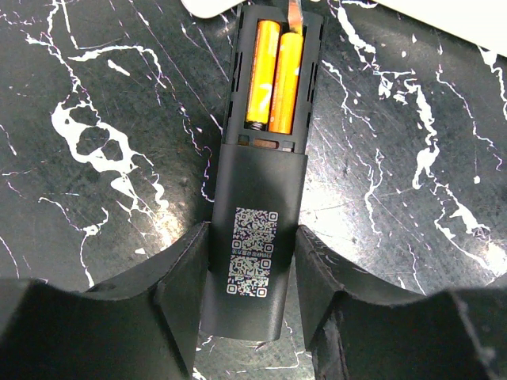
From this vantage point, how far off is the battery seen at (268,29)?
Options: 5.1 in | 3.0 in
5.1 in
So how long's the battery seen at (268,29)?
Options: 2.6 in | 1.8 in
1.8 in
